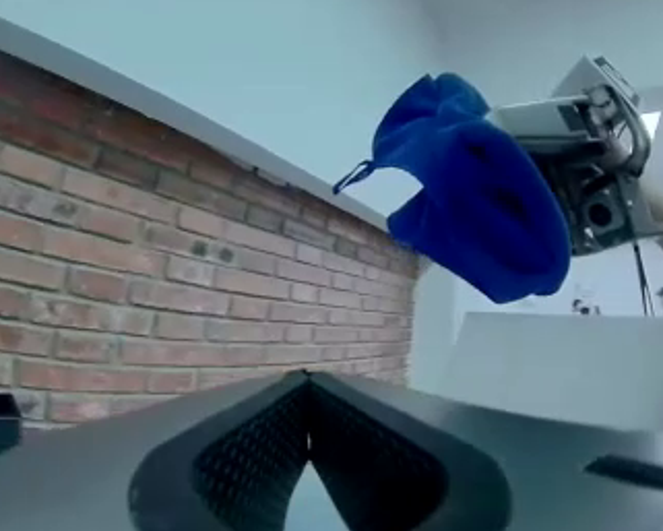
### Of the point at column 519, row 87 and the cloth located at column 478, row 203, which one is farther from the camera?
the point at column 519, row 87

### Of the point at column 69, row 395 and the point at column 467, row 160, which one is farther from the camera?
the point at column 69, row 395

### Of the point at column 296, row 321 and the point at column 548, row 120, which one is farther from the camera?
the point at column 296, row 321

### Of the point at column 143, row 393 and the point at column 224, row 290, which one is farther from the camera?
the point at column 224, row 290

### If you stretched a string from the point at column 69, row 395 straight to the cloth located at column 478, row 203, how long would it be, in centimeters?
about 69.5 centimetres

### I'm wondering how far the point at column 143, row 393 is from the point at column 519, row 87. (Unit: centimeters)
about 211.6 centimetres

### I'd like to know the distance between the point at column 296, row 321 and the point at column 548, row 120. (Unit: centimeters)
about 84.0 centimetres

